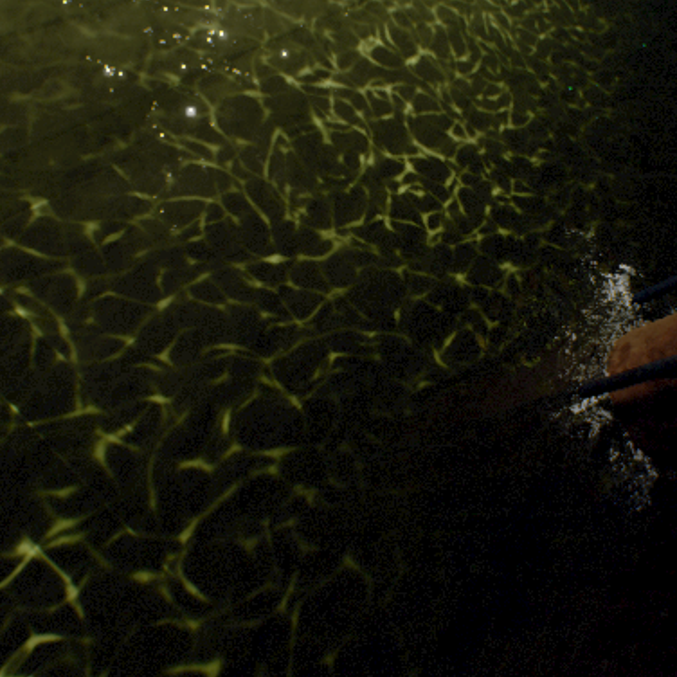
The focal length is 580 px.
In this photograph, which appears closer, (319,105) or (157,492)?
(157,492)

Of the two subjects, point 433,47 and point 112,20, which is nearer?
point 112,20

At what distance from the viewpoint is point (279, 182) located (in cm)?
827

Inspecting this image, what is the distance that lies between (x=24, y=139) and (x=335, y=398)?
4.77 metres

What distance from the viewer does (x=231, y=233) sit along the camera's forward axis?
7.87 m

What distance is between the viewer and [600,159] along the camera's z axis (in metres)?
10.8

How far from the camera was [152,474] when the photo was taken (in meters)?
6.63

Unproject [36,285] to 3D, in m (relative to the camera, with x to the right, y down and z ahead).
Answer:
(-3.28, -0.65, 6.85)

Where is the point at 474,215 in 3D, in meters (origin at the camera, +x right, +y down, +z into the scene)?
(2.34, -2.13, 9.43)

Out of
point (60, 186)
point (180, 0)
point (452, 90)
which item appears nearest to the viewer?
point (60, 186)

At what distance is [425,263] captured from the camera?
864 centimetres

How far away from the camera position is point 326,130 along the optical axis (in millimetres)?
8687

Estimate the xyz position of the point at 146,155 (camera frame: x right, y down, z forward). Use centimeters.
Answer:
(-246, -243, 764)

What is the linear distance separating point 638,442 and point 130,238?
612cm

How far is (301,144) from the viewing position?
27.7 ft

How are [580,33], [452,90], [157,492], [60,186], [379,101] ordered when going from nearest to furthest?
[157,492]
[60,186]
[379,101]
[452,90]
[580,33]

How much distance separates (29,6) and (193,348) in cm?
463

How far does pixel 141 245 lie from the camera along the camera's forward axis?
741 cm

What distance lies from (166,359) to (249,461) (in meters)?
1.53

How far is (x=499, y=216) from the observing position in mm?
9511

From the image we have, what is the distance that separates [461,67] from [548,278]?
460cm

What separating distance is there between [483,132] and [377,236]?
363 centimetres
